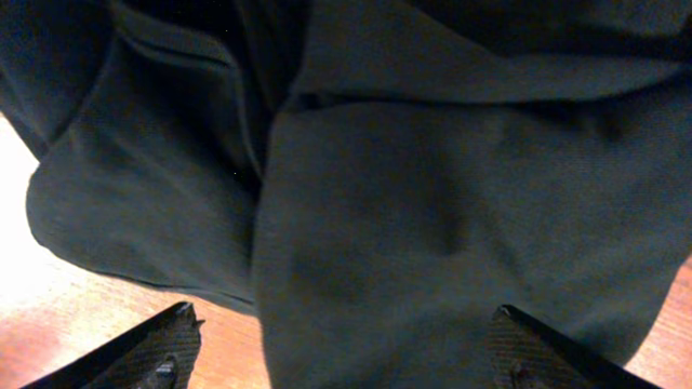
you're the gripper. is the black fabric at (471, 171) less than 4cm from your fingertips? no
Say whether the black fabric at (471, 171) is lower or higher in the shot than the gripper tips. higher
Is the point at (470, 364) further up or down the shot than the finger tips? down
